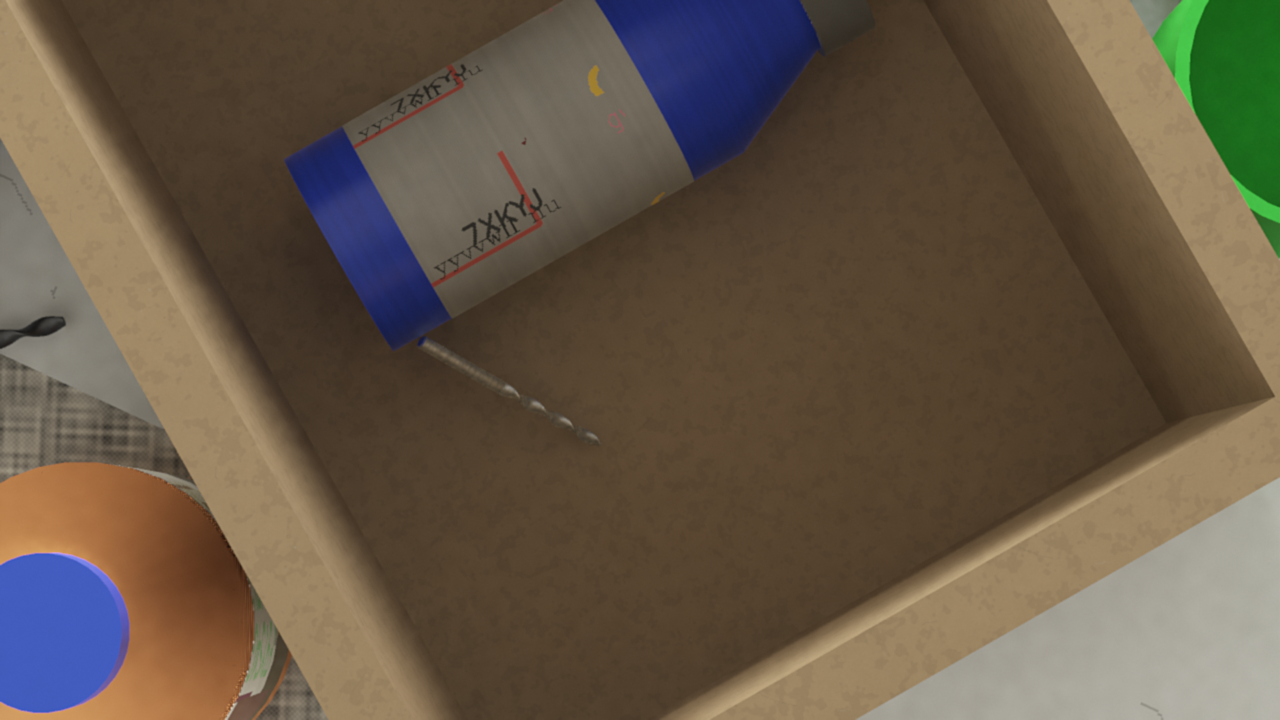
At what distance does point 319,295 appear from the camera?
969mm

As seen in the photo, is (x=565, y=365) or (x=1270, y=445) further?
(x=565, y=365)

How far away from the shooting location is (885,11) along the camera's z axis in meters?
0.97

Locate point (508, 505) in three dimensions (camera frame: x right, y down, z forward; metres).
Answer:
(-0.030, 0.033, 0.967)

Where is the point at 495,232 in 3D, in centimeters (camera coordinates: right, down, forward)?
(-3.2, -2.8, 92.5)

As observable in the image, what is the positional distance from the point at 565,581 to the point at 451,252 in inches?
3.50

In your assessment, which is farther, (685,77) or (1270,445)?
(685,77)

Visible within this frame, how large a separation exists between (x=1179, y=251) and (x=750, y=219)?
0.568 ft

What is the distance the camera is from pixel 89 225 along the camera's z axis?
802 mm

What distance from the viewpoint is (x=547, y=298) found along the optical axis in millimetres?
969

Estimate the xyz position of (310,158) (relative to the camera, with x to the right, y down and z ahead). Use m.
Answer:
(-0.073, -0.045, 0.932)

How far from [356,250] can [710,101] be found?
8.4cm

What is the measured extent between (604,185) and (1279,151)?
16.1cm

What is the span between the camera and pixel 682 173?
93.6 cm

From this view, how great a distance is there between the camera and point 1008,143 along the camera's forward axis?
966 millimetres

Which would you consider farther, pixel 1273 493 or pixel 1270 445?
pixel 1273 493

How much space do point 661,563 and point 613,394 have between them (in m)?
0.04

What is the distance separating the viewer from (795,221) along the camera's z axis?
97.0cm

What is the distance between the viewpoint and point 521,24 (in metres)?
0.94

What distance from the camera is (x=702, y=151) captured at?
93.2 cm

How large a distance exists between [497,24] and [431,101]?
4.9 cm
